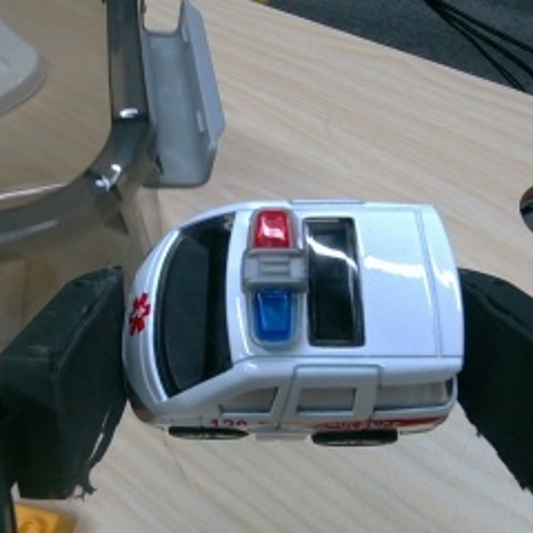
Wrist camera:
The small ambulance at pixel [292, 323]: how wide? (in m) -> 0.057 metres
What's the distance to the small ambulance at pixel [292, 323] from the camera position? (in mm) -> 74 millimetres
